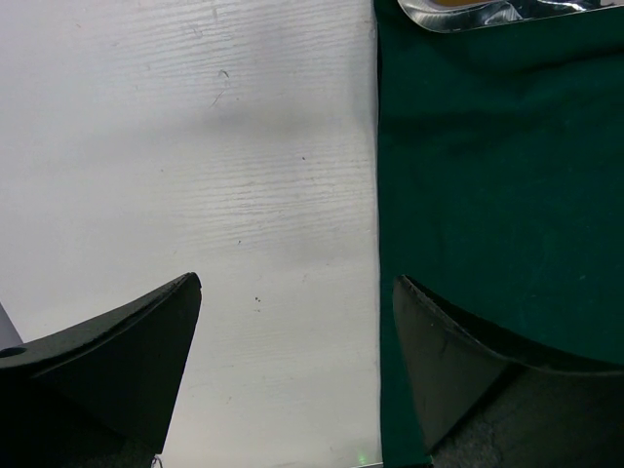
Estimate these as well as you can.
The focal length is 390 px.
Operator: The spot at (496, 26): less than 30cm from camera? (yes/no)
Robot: yes
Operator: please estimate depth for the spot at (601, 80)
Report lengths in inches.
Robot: 9.3in
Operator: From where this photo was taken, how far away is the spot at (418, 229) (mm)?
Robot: 281mm
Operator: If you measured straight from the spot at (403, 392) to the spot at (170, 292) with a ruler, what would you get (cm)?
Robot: 29.7cm
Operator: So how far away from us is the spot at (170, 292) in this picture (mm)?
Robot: 120mm
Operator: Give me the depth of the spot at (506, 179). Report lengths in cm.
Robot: 26.8cm
